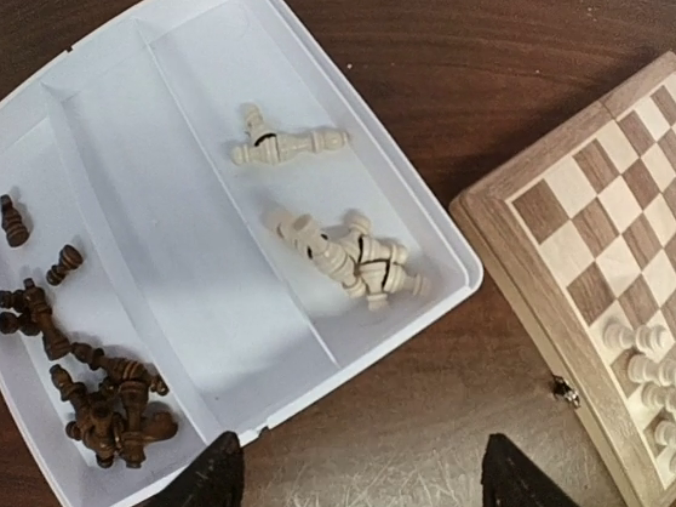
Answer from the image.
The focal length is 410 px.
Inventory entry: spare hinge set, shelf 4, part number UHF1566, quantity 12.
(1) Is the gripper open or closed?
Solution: Open
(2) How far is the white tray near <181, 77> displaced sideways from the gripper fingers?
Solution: left 5.0 inches
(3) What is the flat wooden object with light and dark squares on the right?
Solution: A chessboard
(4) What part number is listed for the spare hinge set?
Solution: The part number listed is UHF1566.
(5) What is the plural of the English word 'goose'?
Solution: Geese
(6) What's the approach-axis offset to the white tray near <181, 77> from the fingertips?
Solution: 8.2 inches
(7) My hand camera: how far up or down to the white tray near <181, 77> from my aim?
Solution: up 3.5 inches
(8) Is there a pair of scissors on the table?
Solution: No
